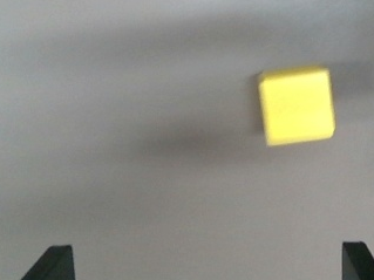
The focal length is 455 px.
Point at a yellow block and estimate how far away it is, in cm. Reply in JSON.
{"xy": [296, 106], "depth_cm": 34.8}
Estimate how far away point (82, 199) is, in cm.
40.9
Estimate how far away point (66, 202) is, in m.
0.410
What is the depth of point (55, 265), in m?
0.134
